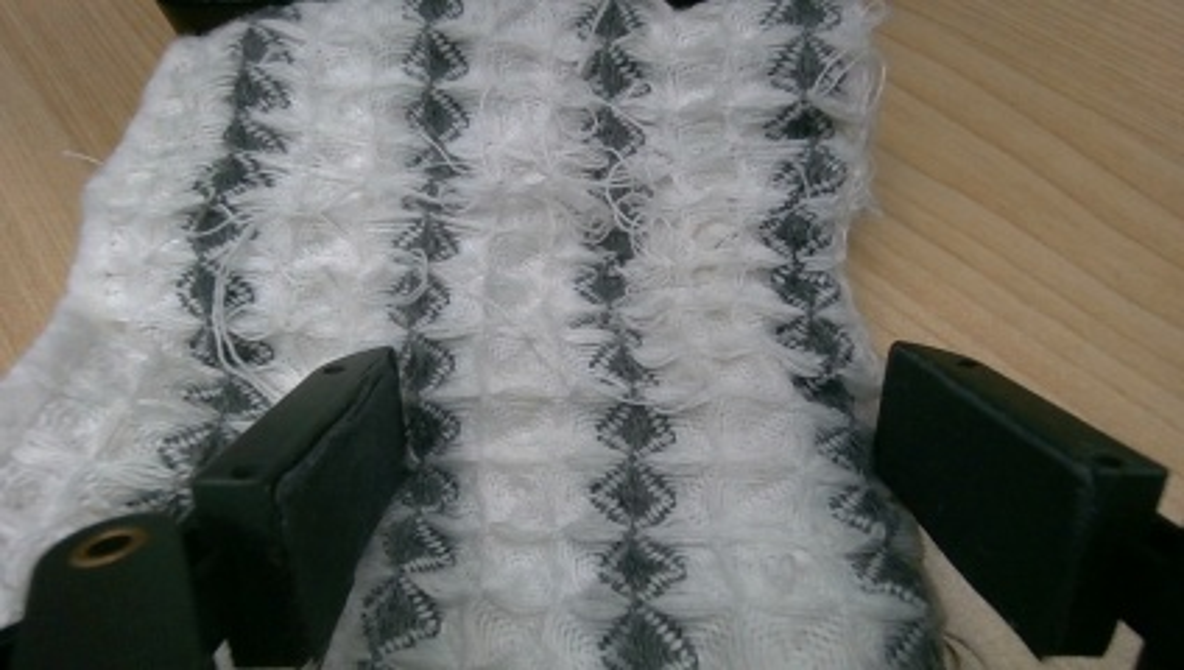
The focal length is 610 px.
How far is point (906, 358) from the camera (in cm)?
8.4
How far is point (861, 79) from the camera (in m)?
0.112
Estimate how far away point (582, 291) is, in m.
0.101
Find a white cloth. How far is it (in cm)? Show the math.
Location: (587, 252)
Endpoints: (40, 335), (864, 335)
Size in pixels = 864 - 40 = 824 px
Actual size: about 13.1 cm
Depth = focal length * actual size / size in pixels = 610 * 13.1 / 824 = 9.7 cm
